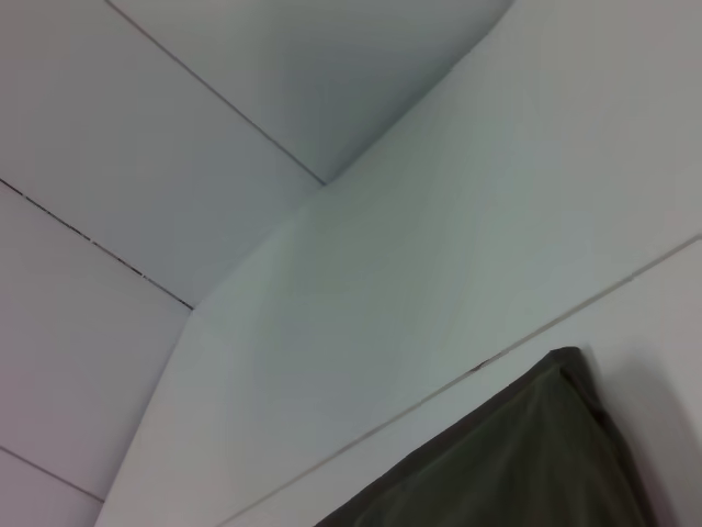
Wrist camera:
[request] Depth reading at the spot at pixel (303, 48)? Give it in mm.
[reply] Close to 953 mm.
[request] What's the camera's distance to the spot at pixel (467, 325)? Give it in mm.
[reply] Its depth is about 505 mm.
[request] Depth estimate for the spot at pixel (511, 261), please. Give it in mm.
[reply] Somewhere near 512 mm.
